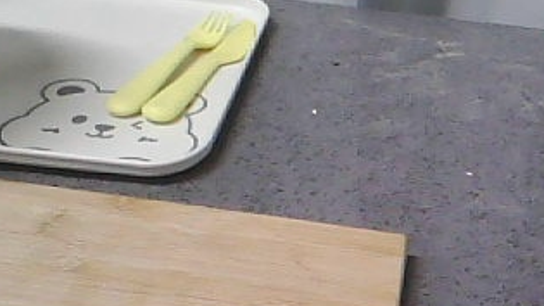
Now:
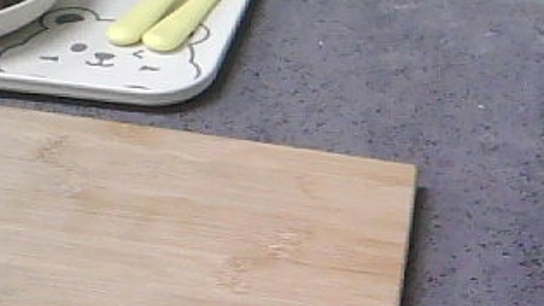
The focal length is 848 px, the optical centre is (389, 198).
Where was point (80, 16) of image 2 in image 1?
[81, 87]
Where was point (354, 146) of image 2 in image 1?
[346, 215]
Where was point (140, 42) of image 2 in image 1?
[139, 113]
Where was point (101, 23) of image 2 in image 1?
[101, 94]
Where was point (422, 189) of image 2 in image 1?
[412, 257]
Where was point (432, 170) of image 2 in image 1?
[422, 238]
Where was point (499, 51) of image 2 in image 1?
[487, 117]
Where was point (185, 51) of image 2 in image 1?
[183, 121]
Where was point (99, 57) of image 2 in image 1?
[99, 129]
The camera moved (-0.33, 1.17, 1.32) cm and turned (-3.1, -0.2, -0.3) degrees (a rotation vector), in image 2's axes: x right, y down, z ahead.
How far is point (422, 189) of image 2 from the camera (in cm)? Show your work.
Match in image 1: (412, 257)
Lens distortion: small
With the camera's turn undone = (412, 257) rotated by (3.1, 0.2, 0.3) degrees = (415, 211)
Shift in y = 211 − 189 = 22 px
Pixels from centre = 211 − 198 = 13 px
Depth = (focal length × move down − pixels from centre × move ahead) ÷ shift = (848 × 1.17 − 13 × 1.32) ÷ 22 = (992.16 − 17.16) ÷ 22 = 975 ÷ 22 = 44.3 cm
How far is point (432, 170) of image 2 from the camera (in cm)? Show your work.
Match in image 1: (422, 238)
Lens distortion: small
With the camera's turn undone = (422, 238) rotated by (3.1, 0.2, 0.3) degrees = (425, 192)
Shift in y = 192 − 170 = 22 px
Pixels from centre = 192 − 198 = -6 px
Depth = (focal length × move down − pixels from centre × move ahead) ÷ shift = (848 × 1.17 − (-6) × 1.32) ÷ 22 = (992.16 − (-7.92)) ÷ 22 = 1000.08 ÷ 22 = 45.5 cm
